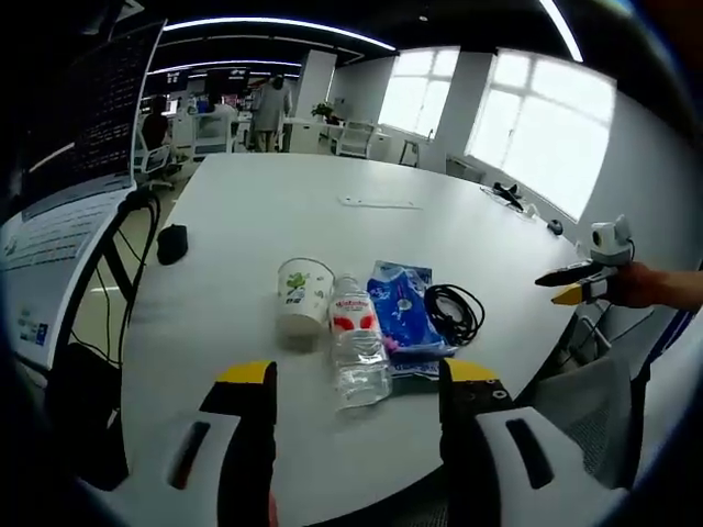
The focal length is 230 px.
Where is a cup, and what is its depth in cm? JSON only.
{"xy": [304, 296], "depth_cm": 24.2}
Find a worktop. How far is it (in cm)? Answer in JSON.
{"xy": [328, 220], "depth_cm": 51.5}
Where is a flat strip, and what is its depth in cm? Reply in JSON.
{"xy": [379, 202], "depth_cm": 67.4}
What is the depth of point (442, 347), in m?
0.241
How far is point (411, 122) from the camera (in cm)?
354.8
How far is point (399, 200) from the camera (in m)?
0.736
